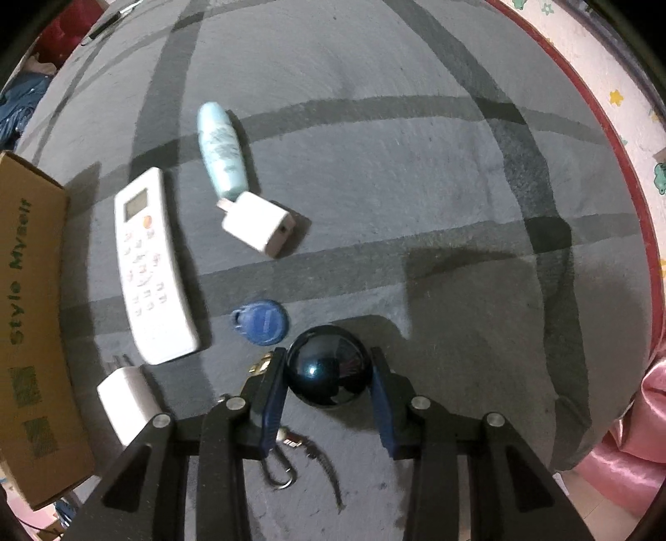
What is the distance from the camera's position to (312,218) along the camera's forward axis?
0.148 meters

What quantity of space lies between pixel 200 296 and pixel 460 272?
0.162 meters

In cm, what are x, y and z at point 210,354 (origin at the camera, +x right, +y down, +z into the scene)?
(-7.3, 4.0, 14.4)

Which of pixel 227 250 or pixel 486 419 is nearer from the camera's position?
pixel 486 419

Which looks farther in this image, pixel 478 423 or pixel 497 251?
pixel 497 251

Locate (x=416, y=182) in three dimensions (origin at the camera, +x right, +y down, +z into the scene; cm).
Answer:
(5.7, -6.9, 14.8)

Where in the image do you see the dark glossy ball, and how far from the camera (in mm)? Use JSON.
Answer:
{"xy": [328, 365], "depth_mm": 98}

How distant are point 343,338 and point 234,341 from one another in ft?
0.245

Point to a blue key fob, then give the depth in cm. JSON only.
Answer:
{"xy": [262, 321], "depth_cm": 14.4}

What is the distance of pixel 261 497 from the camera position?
12.8cm

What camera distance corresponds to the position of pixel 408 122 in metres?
0.150

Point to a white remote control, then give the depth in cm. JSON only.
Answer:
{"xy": [151, 266], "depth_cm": 13.2}

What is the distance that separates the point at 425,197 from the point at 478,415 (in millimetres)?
148

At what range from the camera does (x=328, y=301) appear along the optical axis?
146mm

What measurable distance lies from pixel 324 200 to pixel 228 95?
0.132 m

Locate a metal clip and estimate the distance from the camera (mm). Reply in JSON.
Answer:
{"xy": [280, 466], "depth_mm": 134}

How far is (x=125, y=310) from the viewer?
143mm

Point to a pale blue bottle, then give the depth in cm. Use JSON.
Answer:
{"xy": [222, 152], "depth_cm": 13.5}

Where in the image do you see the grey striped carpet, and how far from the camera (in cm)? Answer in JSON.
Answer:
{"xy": [416, 174], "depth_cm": 14.8}

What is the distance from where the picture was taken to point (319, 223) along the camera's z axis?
14.8 centimetres

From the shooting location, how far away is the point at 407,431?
0.065 m

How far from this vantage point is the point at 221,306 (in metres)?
0.145

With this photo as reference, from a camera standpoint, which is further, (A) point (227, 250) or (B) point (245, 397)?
(A) point (227, 250)
